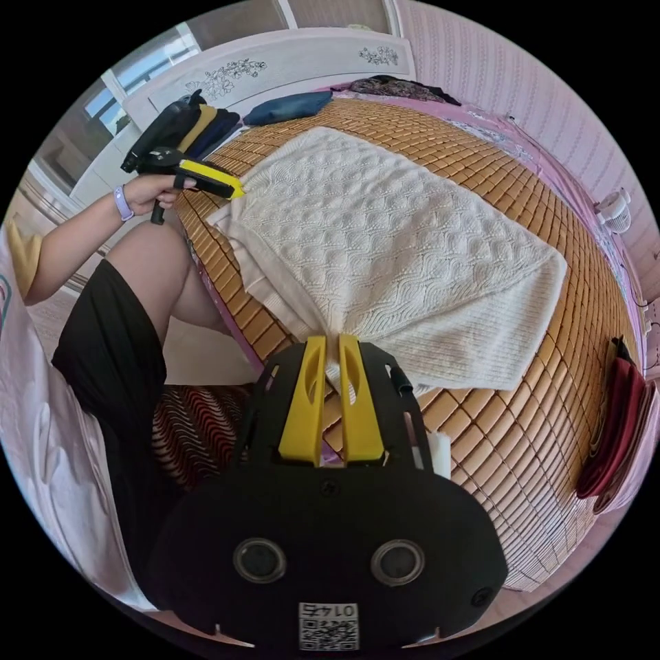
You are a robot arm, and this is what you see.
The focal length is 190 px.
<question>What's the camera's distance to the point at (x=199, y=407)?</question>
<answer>Estimated at 39.0 cm.</answer>
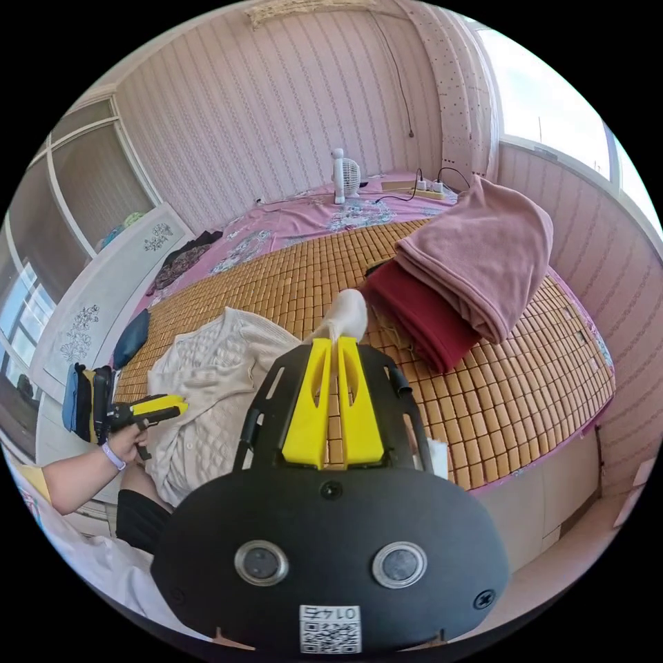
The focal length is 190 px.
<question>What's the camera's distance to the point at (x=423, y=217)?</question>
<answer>Estimated at 72.1 cm.</answer>
